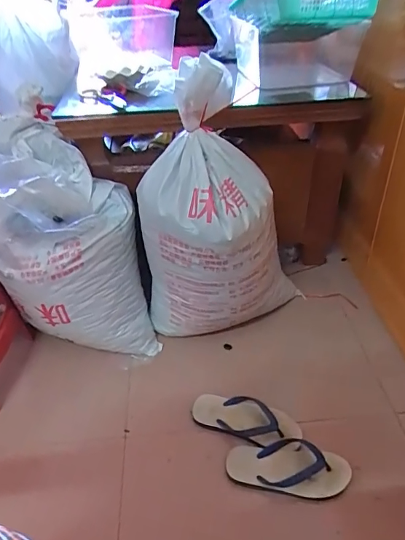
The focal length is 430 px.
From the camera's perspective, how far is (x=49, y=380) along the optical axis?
110.3cm

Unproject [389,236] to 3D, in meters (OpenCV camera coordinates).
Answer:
(0.559, -0.101, 1.282)

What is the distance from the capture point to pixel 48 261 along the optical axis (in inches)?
36.08

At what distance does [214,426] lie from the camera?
3.013 ft

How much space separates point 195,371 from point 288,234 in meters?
0.603

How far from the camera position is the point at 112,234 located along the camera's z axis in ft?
3.144

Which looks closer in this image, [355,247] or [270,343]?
[270,343]

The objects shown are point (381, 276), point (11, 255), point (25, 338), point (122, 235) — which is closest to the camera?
point (11, 255)

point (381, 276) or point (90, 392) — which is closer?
point (90, 392)

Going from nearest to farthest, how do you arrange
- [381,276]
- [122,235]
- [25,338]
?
[122,235] < [25,338] < [381,276]

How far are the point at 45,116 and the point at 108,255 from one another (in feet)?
1.368

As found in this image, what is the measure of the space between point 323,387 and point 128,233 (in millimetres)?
581

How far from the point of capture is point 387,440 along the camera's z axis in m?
0.874

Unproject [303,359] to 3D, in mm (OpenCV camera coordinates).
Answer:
(246, 217, 1044)

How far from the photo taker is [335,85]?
109.3cm

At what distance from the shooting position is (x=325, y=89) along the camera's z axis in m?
1.118

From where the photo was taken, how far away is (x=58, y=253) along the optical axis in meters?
0.918

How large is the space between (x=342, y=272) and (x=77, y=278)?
2.549ft

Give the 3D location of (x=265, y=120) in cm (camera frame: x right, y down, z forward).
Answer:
(14.7, -34.9, 99.9)

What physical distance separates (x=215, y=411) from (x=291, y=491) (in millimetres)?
218

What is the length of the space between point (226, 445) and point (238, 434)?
0.115ft

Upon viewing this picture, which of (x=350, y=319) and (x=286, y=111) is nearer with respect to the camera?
(x=286, y=111)

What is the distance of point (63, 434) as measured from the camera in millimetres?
1062
